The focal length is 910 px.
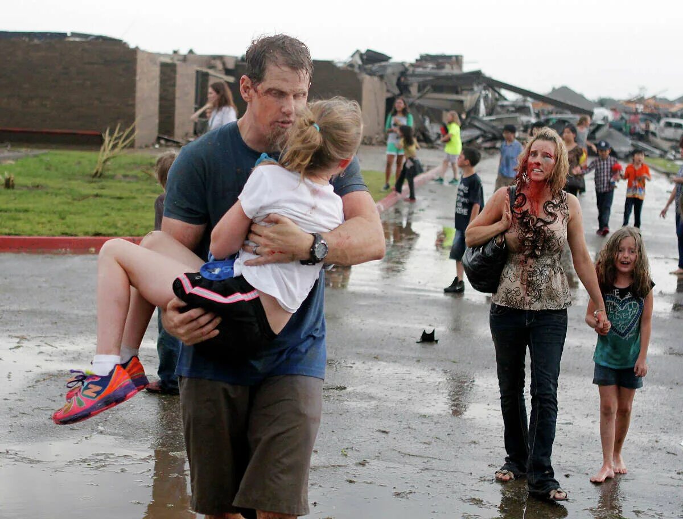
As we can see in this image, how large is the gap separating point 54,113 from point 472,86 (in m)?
21.3

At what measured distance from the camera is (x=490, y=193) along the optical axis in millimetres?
22469

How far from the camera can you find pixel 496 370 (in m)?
7.73

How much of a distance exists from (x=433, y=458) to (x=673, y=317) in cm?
564

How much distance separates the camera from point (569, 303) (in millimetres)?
5180

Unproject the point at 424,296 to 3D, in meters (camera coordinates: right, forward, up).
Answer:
(0.96, 10.55, -0.43)

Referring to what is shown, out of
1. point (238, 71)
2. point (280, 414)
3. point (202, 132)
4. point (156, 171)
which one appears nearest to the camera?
point (280, 414)

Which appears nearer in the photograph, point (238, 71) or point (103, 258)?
point (103, 258)

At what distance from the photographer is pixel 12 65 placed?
27.9 m

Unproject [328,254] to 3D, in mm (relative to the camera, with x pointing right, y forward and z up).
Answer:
(-45, 3225, 19)

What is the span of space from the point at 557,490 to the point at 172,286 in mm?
2761

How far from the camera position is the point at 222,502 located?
3303mm

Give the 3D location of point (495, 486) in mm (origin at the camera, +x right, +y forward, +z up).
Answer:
(874, 5180, -1288)

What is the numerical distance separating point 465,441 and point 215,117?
8356mm

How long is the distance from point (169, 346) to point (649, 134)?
5144 centimetres

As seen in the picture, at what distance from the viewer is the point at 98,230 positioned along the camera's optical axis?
12461mm

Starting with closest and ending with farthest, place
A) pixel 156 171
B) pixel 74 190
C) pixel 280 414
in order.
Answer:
pixel 280 414 < pixel 156 171 < pixel 74 190

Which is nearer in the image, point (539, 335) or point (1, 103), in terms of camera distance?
point (539, 335)

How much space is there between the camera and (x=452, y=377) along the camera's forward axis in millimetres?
7434

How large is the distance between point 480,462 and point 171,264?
2.97m

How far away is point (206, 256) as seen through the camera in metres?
3.52

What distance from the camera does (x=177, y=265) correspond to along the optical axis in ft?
10.8

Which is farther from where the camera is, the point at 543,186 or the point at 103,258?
the point at 543,186
